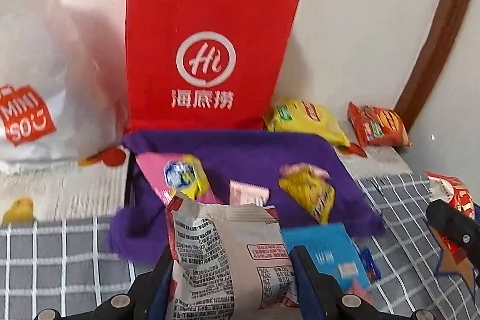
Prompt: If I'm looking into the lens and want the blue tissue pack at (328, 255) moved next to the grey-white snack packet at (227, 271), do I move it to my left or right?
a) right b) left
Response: a

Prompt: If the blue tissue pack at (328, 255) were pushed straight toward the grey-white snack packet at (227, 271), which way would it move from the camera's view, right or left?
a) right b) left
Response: b

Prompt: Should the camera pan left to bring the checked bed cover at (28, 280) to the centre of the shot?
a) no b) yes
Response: b

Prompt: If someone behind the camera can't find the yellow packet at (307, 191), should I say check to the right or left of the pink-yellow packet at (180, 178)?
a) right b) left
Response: a

